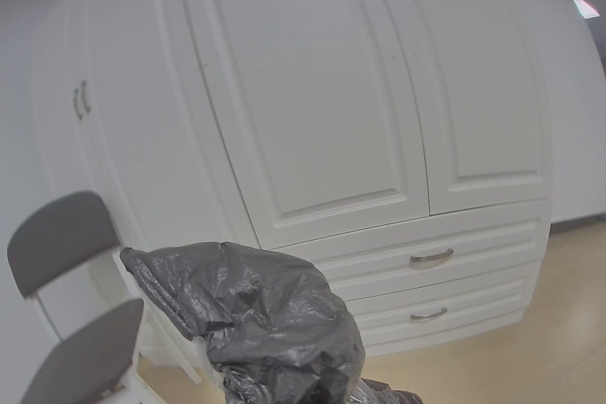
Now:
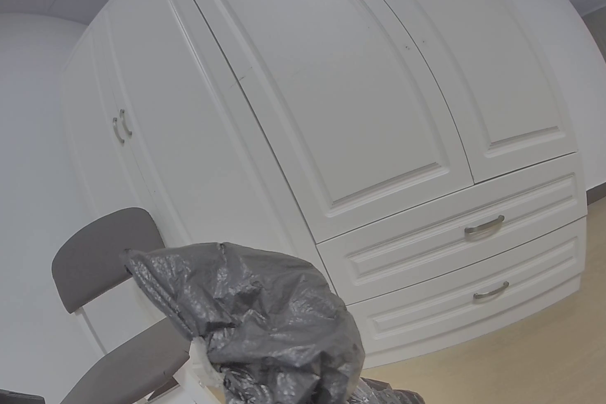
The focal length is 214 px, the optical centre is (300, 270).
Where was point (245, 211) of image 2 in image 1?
[195, 210]
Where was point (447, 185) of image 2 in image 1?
[401, 213]
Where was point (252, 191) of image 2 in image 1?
[203, 190]
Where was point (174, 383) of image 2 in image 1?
[120, 383]
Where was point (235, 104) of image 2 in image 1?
[194, 94]
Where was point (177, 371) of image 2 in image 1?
[122, 374]
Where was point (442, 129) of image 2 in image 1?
[408, 155]
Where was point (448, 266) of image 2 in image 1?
[389, 288]
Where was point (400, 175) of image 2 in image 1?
[354, 196]
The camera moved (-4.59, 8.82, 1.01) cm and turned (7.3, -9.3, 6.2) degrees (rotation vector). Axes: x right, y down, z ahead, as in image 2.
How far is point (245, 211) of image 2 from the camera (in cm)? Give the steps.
Match in image 1: (195, 210)
Lens distortion: too large to triangulate
Depth by eye ≈ 51.5 cm
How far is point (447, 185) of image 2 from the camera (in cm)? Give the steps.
Match in image 1: (401, 213)
Lens distortion: too large to triangulate
Depth by eye ≈ 39.4 cm
